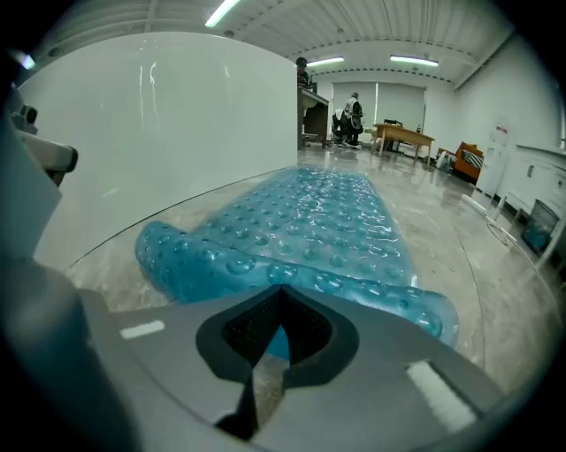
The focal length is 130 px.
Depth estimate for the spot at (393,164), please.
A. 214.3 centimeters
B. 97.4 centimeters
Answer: B
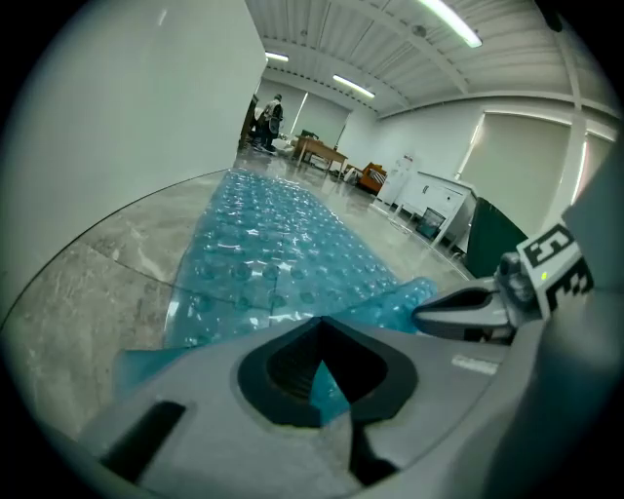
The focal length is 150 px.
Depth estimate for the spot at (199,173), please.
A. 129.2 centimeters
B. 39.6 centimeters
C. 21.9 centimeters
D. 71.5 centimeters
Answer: B
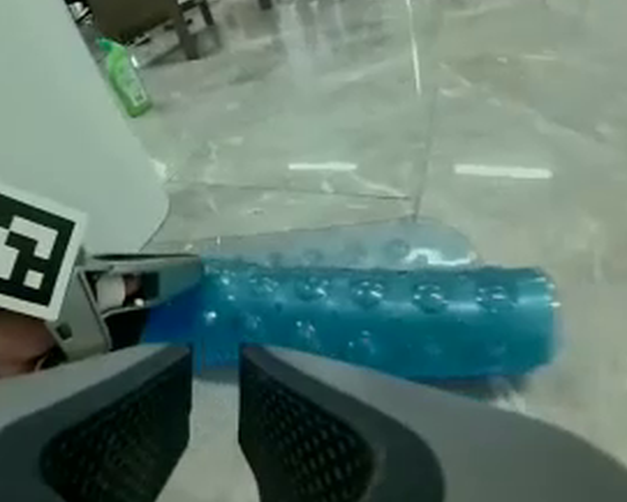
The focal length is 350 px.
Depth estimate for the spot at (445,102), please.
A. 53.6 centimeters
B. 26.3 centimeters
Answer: A
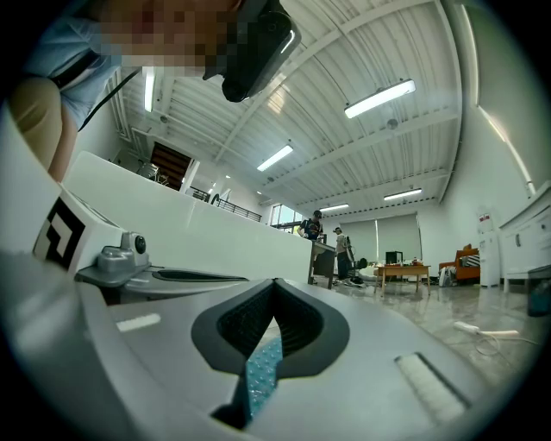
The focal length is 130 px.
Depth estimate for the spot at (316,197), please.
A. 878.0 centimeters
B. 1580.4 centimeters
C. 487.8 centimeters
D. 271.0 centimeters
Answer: C
